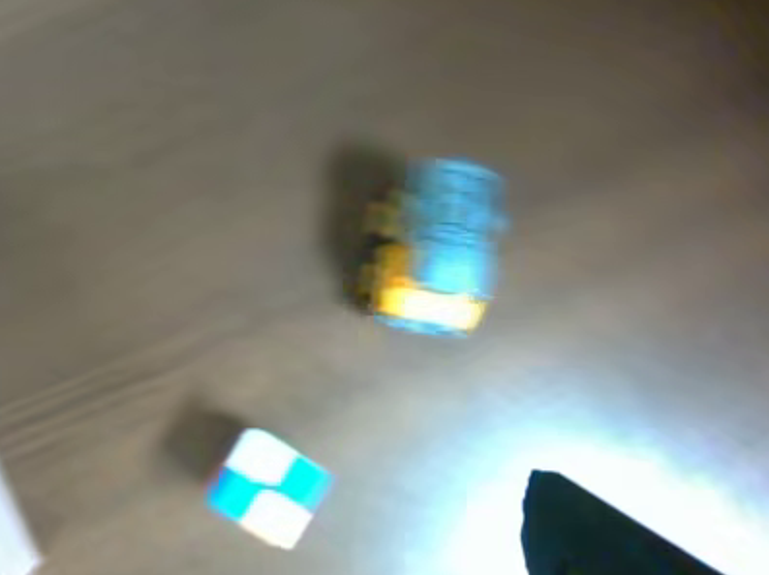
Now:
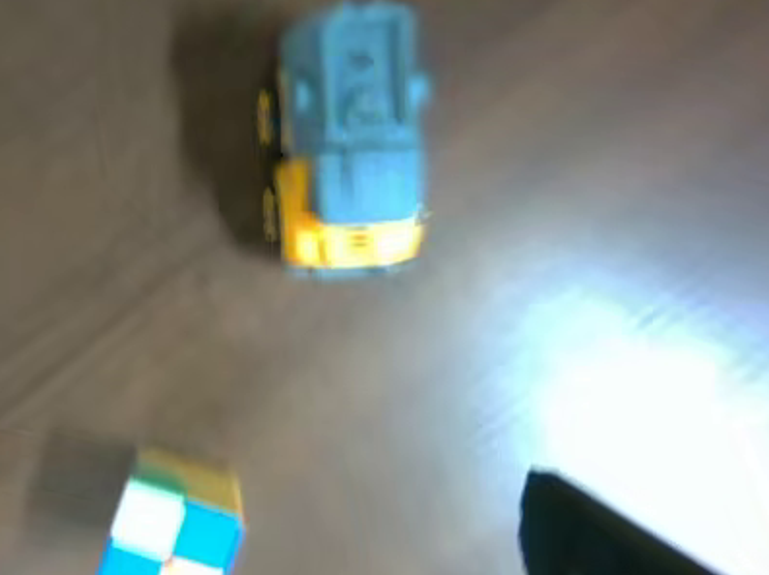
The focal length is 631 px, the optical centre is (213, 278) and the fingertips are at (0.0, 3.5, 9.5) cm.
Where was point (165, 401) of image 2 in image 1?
[271, 394]
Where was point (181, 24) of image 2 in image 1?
[334, 153]
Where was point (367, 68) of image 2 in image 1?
[462, 198]
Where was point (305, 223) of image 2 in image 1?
[401, 284]
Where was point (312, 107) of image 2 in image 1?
[414, 211]
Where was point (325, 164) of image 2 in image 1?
[424, 247]
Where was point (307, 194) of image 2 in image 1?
[406, 265]
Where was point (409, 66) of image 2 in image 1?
[494, 207]
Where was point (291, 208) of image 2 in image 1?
[384, 273]
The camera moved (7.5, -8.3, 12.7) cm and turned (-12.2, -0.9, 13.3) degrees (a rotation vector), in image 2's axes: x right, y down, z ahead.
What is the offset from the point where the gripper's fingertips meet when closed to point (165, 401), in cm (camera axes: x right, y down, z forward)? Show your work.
Match in image 1: (271, 394)
Lens distortion: small
Without the rotation = (271, 394) rotated by (12.2, 0.9, -13.3) degrees = (289, 242)
Shift in y = 242 - 401 = -159 px
Pixels from centre = 242 - 278 = -36 px
Depth = (focal length * move down - pixels from centre * move ahead) / shift = (631 * (-8.3) - (-36) * 12.7) / (-159) = (-5237.3 - (-457.2)) / (-159) = -4780.1 / (-159) = 30.1 cm
Right of the camera = (x - centre x) * depth / focal length = (165 - 213) * 30.1 / 631 = -2.3 cm
Down from the camera = (y - centre y) * depth / focal length = (401 - 278) * 30.1 / 631 = 5.9 cm
From the fingertips = (right, down, depth) - fingertips = (-2.3, 5.9, 30.1) - (0.0, 3.5, 9.5) = (-2.3, 2.4, 20.6) cm
Would closing now pinch that exact spot? no
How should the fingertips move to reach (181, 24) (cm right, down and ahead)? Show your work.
Match in image 1: (334, 153)
Lens distortion: small
Without the rotation = (334, 153) rotated by (12.2, 0.9, -13.3) degrees = (303, -23)
Shift in x = 303 - 181 = 122 px
Pixels from centre = 303 - 213 = 90 px
Depth = (focal length * move right - pixels from centre * move ahead) / shift = (631 * 7.5 - 90 * 12.7) / 122 = (4732.5 - 1143) / 122 = 3589.5 / 122 = 29.4 cm
Right of the camera = (x - centre x) * depth / focal length = (181 - 213) * 29.4 / 631 = -1.5 cm
Down from the camera = (y - centre y) * depth / focal length = (24 - 278) * 29.4 / 631 = -11.8 cm
From the fingertips = (right, down, depth) - fingertips = (-1.5, -11.8, 29.4) - (0.0, 3.5, 9.5) = (-1.5, -15.3, 19.9) cm
Would closing now pinch that exact spot? no
